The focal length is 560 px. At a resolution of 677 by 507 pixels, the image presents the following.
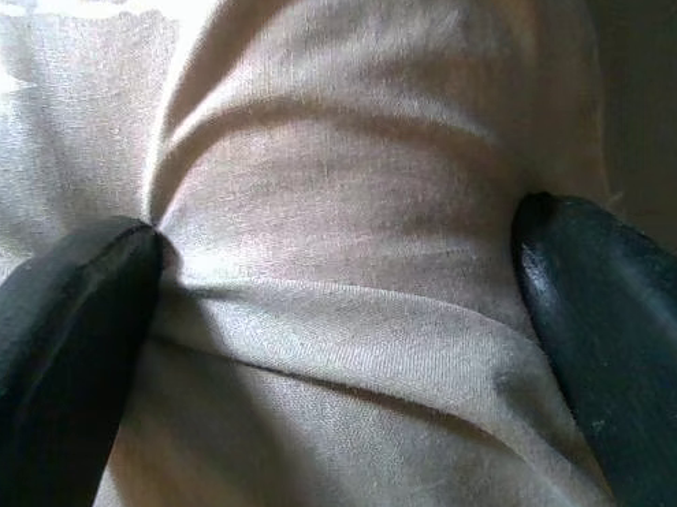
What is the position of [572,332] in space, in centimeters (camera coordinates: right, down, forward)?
(3.4, 1.2, 8.1)

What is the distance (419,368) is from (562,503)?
2.7 centimetres

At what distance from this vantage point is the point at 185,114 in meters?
0.091

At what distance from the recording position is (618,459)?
7.3 centimetres

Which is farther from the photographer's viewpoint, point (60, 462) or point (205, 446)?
point (205, 446)

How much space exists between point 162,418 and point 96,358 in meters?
0.019

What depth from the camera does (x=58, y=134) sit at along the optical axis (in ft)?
0.318

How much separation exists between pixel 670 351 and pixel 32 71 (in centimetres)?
10.9

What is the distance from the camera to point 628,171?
11.6 cm

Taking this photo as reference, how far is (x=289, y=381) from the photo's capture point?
0.278 ft

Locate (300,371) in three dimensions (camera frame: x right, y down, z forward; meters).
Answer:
(-0.006, 0.018, 0.083)

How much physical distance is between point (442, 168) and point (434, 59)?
1.7 centimetres

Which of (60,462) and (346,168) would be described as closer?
(60,462)

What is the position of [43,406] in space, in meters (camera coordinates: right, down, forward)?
(-0.033, 0.017, 0.061)

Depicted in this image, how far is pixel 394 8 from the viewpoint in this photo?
0.084 m

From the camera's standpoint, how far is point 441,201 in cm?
8.7

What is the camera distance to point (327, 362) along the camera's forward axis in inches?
3.21

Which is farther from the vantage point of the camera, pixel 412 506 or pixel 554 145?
pixel 554 145

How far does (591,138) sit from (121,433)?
9.9 centimetres

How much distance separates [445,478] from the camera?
0.080 meters

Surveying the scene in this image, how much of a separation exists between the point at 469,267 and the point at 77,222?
0.069 metres
